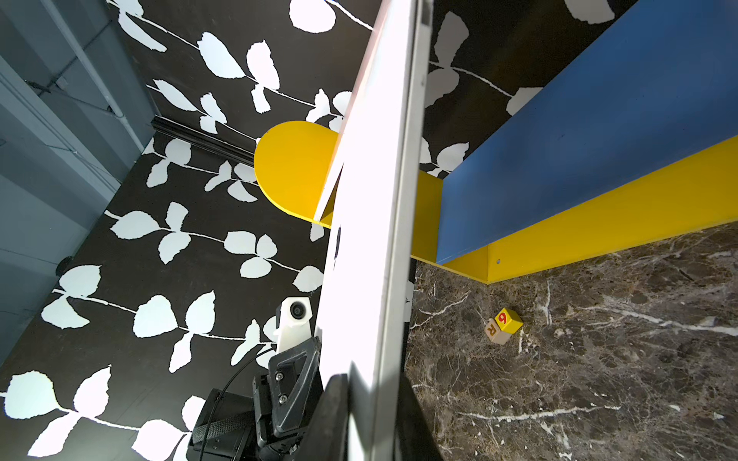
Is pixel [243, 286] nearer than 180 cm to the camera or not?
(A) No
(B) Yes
(B)
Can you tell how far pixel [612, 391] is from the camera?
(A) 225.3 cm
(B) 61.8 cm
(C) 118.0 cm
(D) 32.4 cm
(D)
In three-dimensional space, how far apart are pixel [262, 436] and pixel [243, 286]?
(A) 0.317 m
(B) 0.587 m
(B)
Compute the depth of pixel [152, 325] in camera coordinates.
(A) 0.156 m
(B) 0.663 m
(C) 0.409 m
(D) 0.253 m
(B)
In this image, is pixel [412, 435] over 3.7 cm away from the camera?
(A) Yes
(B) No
(A)
